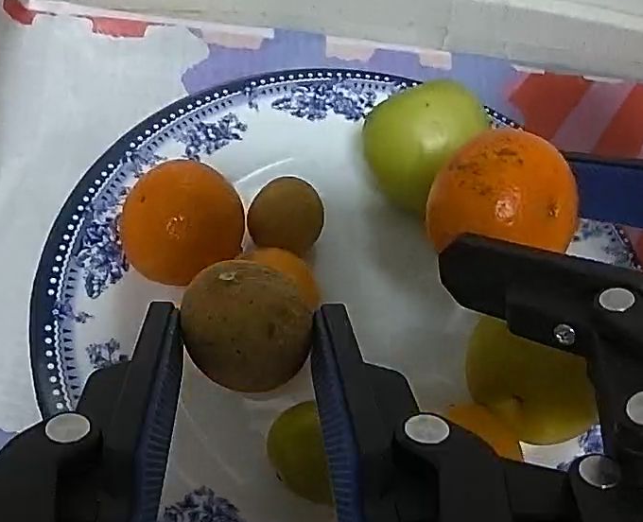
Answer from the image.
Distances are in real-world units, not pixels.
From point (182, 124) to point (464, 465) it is 7 in.
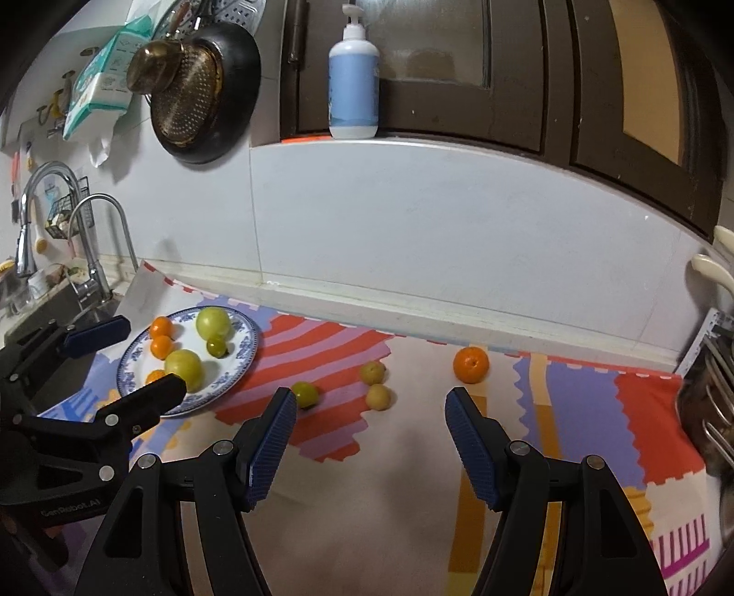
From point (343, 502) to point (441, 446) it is 4 in.
